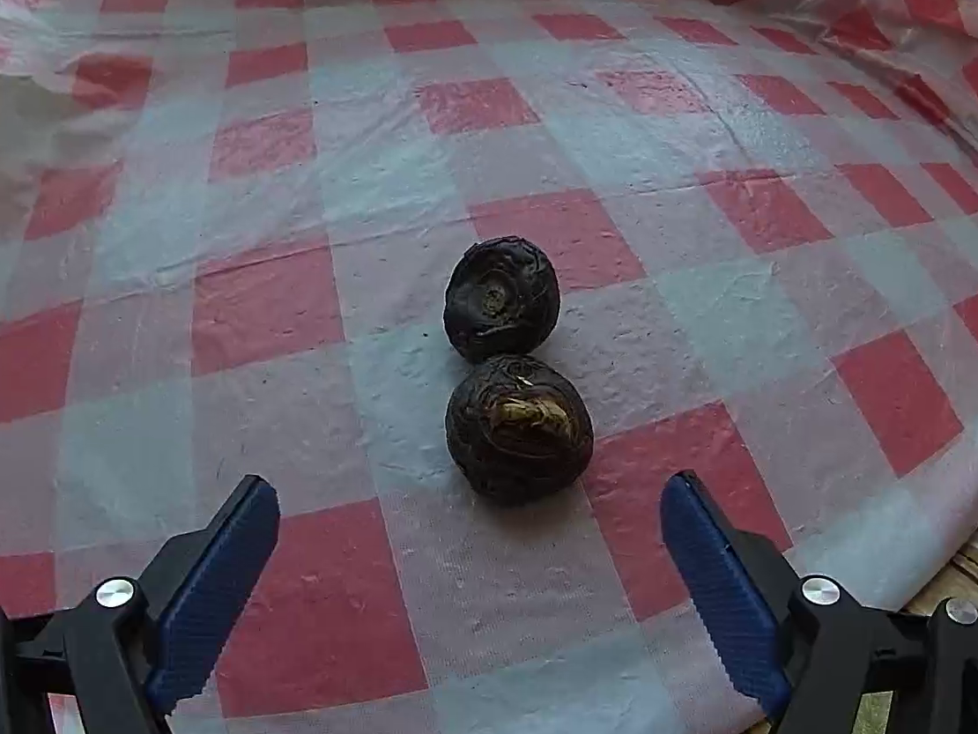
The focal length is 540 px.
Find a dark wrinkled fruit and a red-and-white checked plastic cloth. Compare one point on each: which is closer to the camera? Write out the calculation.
Dark wrinkled fruit: at (516, 419), depth ≈ 13.5 cm
Red-and-white checked plastic cloth: at (140, 189), depth ≈ 23.3 cm
Comparison: 13.5 < 23.3
Closer to the camera: dark wrinkled fruit
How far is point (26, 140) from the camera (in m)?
0.223
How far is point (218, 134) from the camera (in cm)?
25.9
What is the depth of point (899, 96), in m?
0.358
